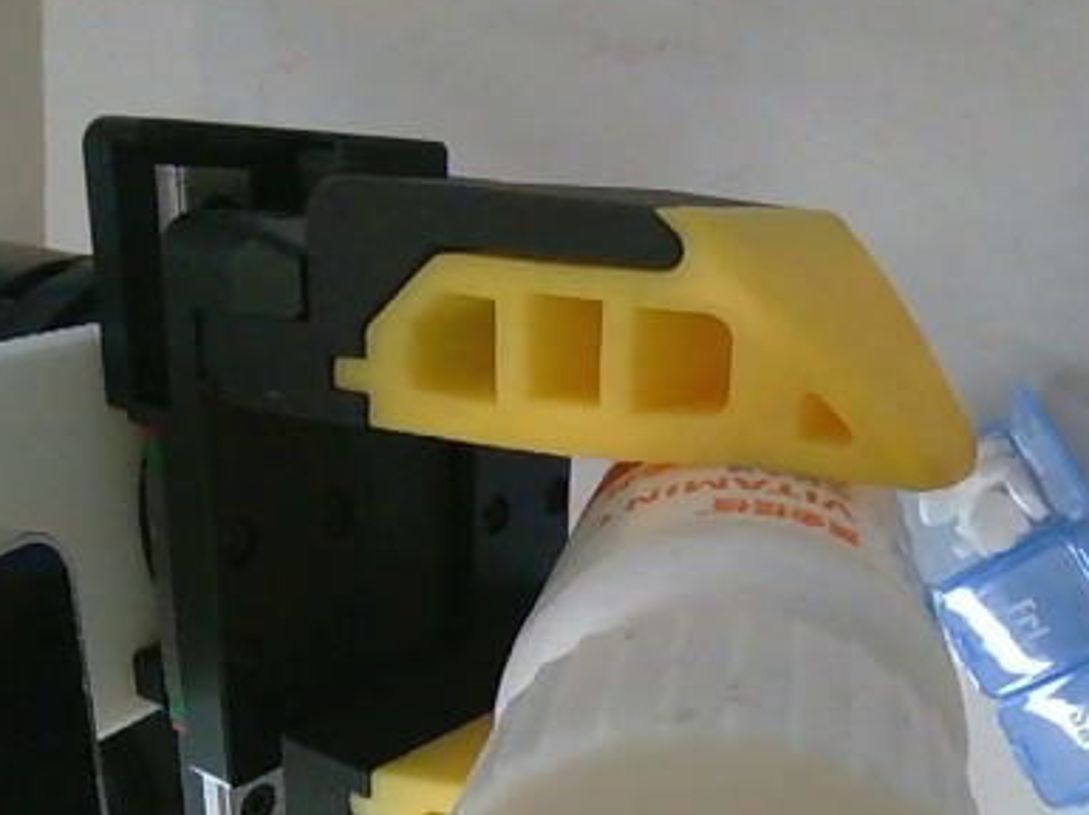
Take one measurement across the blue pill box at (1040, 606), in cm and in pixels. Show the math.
Real size ≈ 2.8 cm
Edge pixels: (1012, 553), (1072, 665)
Size in pixels = sqrt((1072 - 1012)^2 + (665 - 553)^2) = 127 px
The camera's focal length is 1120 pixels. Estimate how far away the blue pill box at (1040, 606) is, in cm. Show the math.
Distance from the camera = focal length * real size / size in pixels = 1120 * 2.8 / 127 = 24.7 cm
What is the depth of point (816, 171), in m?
0.283
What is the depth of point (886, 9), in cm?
26.1
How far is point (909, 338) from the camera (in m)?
0.120
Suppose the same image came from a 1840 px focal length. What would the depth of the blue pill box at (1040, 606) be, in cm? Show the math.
Distance from the camera = focal length * real size / size in pixels = 1840 * 2.8 / 127 = 40.6 cm
